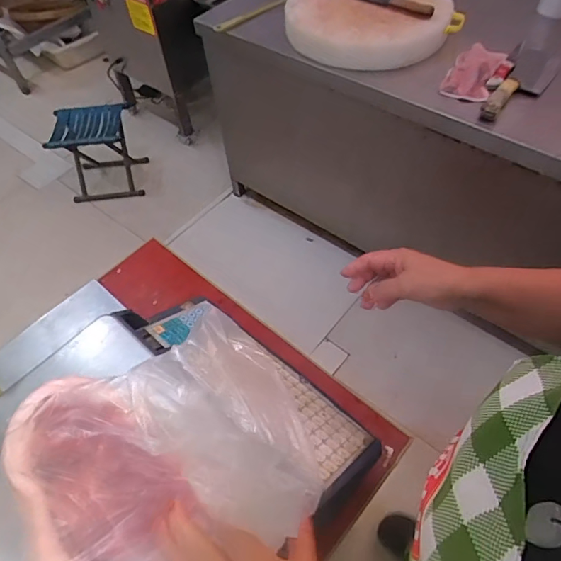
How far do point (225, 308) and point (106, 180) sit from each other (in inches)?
66.72

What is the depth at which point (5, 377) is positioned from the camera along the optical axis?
2.347 feet

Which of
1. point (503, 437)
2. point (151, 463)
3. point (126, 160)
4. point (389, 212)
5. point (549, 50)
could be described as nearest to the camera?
point (503, 437)

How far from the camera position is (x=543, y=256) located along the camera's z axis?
144.4 centimetres

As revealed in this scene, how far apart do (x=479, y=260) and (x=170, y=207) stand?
1.362 metres

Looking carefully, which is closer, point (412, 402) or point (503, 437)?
point (503, 437)

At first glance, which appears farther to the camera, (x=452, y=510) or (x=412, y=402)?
(x=412, y=402)

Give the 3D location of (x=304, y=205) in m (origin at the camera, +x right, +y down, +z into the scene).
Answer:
(0.090, -0.277, 1.649)

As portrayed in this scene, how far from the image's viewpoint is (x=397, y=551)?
118.3 cm

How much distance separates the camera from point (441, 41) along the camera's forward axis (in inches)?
46.98

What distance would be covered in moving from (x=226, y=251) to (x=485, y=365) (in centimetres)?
104.9

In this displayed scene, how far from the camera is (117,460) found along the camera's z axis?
393 millimetres

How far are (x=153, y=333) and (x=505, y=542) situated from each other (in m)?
0.497

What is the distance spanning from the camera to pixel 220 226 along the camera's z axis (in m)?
1.765

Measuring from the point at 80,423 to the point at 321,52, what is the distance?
1124 millimetres

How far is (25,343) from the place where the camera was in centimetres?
75.1

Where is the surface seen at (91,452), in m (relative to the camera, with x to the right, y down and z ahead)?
(-0.165, 0.150, 0.392)

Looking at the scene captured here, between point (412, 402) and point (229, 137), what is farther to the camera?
point (229, 137)

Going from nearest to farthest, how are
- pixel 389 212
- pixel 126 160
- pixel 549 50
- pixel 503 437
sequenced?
pixel 503 437
pixel 549 50
pixel 389 212
pixel 126 160

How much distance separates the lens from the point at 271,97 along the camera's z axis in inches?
59.27

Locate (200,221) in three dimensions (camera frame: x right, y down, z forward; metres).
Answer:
(-0.312, -0.229, 1.743)

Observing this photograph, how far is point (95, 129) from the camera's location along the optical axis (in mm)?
1933

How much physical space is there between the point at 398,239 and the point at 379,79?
606 millimetres
